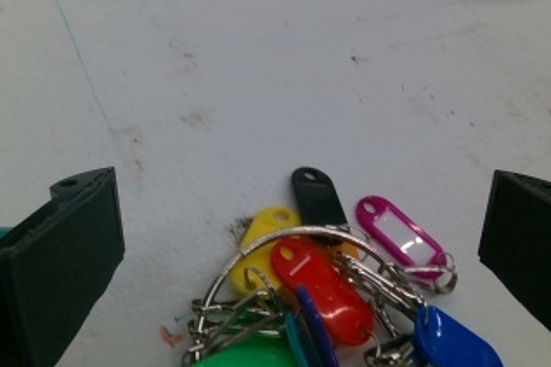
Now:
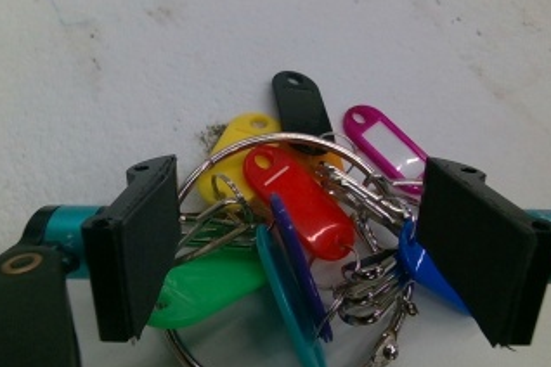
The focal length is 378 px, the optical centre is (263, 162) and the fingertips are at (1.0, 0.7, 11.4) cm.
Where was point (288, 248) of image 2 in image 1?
[313, 334]
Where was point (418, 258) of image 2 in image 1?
[433, 343]
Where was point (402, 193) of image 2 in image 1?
[414, 278]
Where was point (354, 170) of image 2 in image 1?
[368, 258]
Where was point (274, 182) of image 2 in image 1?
[298, 272]
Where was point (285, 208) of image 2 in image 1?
[309, 297]
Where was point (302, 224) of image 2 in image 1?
[325, 310]
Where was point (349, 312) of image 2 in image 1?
out of view
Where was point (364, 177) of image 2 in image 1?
[378, 265]
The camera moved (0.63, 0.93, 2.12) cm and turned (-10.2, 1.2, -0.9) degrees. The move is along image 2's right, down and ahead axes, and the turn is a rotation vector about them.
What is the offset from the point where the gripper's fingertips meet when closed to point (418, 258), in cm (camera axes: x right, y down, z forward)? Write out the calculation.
Match in image 1: (433, 343)
Lens distortion: small
Without the rotation = (433, 343) rotated by (10.2, -1.2, 0.9) degrees = (411, 267)
Disparity in y = 267 - 258 = 9 px, too small to triangulate
Depth ~ 12.4 cm
Right of the camera = (x - centre x) * depth / focal length = (418 - 263) * 12.4 / 378 = 5.1 cm
Down from the camera = (y - centre y) * depth / focal length = (258 - 162) * 12.4 / 378 = 3.1 cm
Offset = (right, down, depth) - fingertips = (5.1, 3.1, 12.4) - (1.0, 0.7, 11.4) = (4.1, 2.4, 1.0) cm
Between the fingers? no
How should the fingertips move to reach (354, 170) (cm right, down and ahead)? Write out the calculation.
Match in image 1: (368, 258)
Lens distortion: small
Without the rotation = (368, 258) rotated by (10.2, -1.2, 0.9) degrees = (356, 190)
Disparity in y = 190 - 170 = 20 px
Pixels from centre = 190 - 162 = 28 px
Depth = (focal length * move down - pixels from centre * move ahead) / disparity = (378 * 0.93 - 28 * 2.12) / 20 = (351.54 - 59.36) / 20 = 292.18 / 20 = 14.6 cm
Right of the camera = (x - centre x) * depth / focal length = (354 - 263) * 14.6 / 378 = 3.5 cm
Down from the camera = (y - centre y) * depth / focal length = (170 - 162) * 14.6 / 378 = 0.3 cm
Offset = (right, down, depth) - fingertips = (3.5, 0.3, 14.6) - (1.0, 0.7, 11.4) = (2.5, -0.4, 3.2) cm
Between the fingers? no
